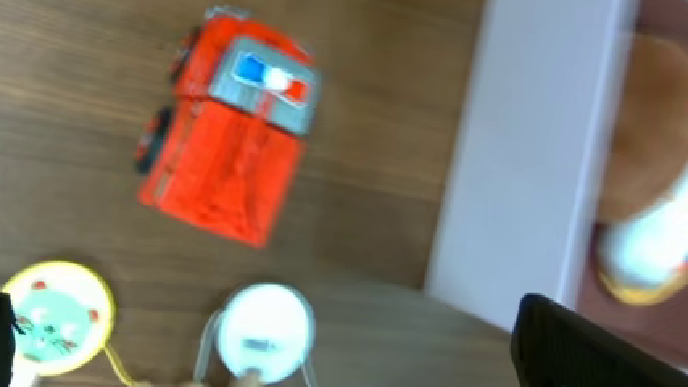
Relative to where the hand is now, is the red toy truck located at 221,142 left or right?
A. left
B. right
A
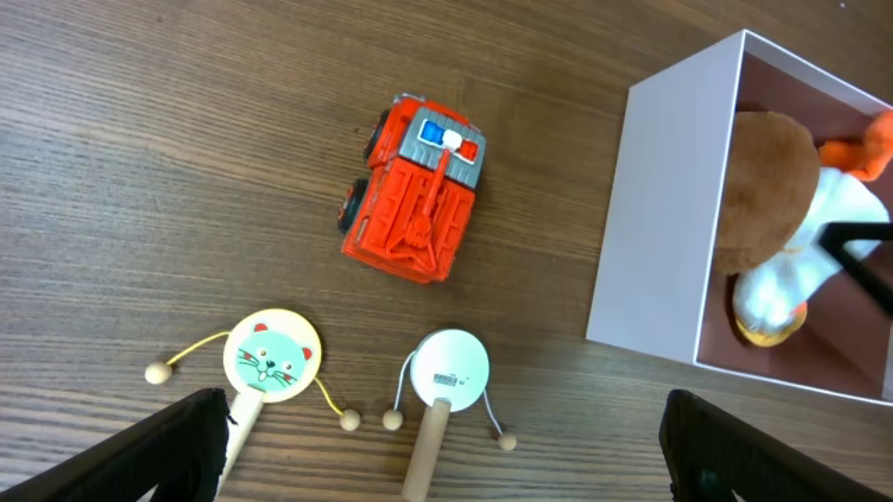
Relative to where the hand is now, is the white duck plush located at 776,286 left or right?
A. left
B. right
B
